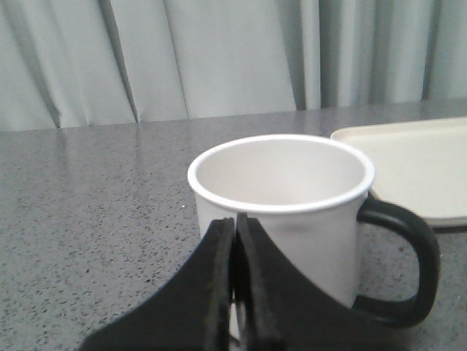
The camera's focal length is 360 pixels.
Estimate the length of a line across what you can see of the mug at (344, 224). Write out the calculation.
True size ~ 12.7 cm
Edges: (201, 153), (439, 271)
Size in pixels = sqrt((439 - 201)**2 + (271 - 153)**2) = 266 px
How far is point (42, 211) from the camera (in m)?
0.343
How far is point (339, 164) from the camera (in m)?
0.205
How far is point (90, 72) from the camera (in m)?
0.582
